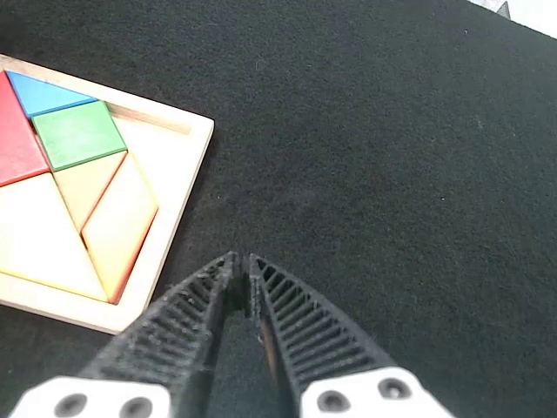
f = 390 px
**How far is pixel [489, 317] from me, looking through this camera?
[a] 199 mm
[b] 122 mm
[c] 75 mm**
a

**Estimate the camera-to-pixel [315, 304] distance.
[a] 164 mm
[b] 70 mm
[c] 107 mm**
c

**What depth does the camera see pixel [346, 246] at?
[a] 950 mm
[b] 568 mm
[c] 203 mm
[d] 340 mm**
c

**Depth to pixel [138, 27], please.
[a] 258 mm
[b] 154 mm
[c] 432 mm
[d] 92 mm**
a

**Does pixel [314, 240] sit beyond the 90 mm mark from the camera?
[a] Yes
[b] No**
a

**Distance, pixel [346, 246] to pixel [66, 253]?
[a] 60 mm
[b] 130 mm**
b

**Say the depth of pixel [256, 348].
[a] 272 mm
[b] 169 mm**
b

